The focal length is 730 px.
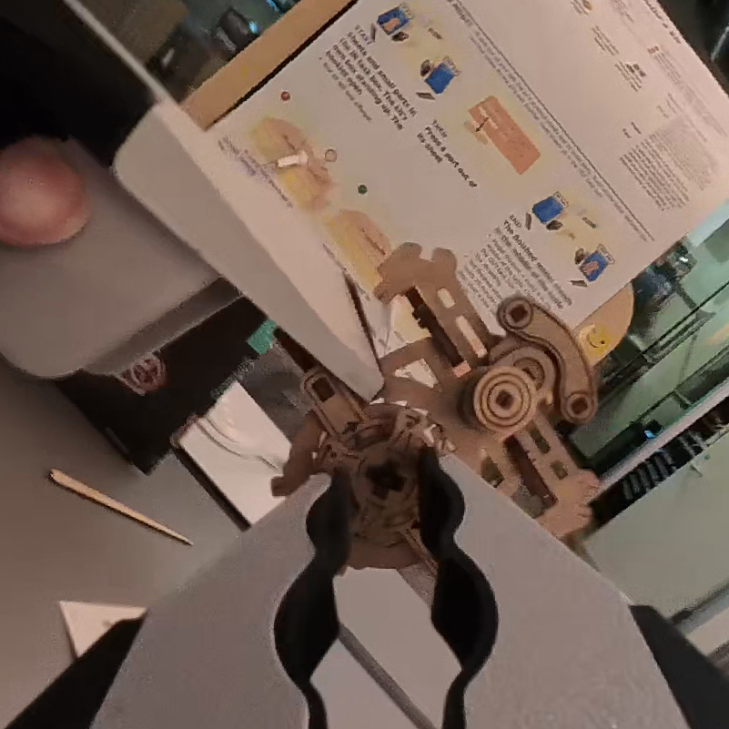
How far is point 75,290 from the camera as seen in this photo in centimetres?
15.1

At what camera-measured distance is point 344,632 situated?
1.847 feet

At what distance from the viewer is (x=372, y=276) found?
569 millimetres

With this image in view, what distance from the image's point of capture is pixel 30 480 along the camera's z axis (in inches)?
17.66

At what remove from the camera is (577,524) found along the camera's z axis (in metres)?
0.164

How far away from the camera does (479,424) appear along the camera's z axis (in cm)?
15.4

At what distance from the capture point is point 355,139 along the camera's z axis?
587 mm
